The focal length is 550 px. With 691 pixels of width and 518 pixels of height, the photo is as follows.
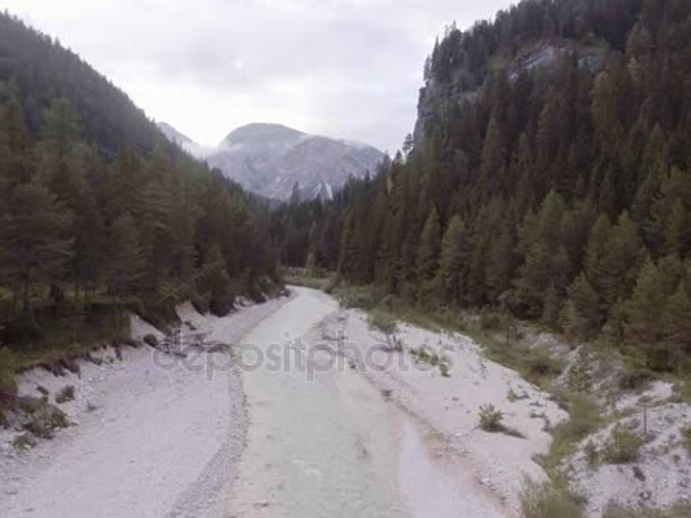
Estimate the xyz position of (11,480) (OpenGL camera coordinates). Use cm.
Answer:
(-913, -606, -1433)

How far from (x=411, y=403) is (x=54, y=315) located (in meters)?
21.9

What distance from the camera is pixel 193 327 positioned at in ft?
145

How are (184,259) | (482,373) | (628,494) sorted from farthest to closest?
(184,259), (482,373), (628,494)

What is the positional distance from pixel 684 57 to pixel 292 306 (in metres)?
62.3

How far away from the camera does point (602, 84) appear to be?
8007 centimetres

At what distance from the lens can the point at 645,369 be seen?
25.7 m

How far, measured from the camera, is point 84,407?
21662mm

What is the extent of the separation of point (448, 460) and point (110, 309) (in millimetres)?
26073

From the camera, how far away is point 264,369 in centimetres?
3170

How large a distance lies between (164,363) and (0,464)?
16.4 m

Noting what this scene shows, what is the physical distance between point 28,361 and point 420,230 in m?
61.2

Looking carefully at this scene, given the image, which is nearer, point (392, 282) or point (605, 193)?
point (605, 193)

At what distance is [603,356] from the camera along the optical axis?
28481mm

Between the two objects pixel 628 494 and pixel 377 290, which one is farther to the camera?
pixel 377 290

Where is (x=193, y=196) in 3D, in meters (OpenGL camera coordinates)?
(-16.69, 6.85, -58.98)

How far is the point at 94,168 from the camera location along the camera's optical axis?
3895cm

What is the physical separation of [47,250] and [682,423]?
28.6m

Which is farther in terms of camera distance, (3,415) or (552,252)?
(552,252)

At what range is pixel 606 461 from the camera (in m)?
16.3

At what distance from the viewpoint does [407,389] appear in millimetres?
28153

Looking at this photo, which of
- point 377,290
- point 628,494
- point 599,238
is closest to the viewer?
point 628,494

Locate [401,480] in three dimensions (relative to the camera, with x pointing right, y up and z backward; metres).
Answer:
(1.72, -6.86, -17.15)
